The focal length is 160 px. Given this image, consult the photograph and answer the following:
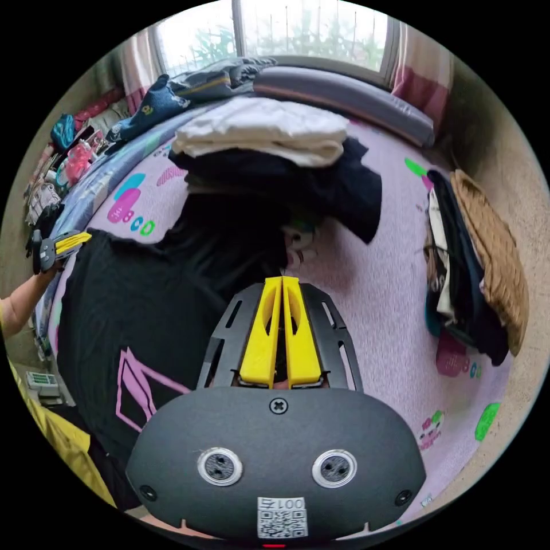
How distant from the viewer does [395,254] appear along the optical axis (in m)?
0.258

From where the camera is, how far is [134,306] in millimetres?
222

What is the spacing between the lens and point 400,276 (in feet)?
0.803

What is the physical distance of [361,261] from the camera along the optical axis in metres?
0.253

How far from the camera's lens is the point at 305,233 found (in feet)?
0.876

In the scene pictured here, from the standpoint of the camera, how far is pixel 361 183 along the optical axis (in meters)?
0.177

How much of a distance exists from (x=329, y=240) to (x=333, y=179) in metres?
0.109

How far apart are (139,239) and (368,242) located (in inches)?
17.72

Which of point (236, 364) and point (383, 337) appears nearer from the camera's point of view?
point (236, 364)

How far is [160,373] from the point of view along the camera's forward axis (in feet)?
0.619

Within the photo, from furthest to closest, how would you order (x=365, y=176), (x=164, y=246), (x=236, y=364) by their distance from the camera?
(x=164, y=246) → (x=365, y=176) → (x=236, y=364)

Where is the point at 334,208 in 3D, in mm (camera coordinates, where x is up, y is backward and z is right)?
(92, -188, 74)

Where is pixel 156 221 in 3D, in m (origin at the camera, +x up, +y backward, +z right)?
(0.131, -0.291, -0.270)

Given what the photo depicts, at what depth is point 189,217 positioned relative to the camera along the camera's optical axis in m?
0.275

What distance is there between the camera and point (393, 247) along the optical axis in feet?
0.864

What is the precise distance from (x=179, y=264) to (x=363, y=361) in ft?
1.090

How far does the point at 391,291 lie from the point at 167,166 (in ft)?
2.203

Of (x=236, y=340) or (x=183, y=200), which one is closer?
(x=236, y=340)

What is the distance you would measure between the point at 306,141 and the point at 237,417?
262mm

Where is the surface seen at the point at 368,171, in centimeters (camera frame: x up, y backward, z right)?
(15.7, -17.9, 13.3)

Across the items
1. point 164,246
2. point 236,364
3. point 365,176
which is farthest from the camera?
point 164,246

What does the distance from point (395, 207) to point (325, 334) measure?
392mm
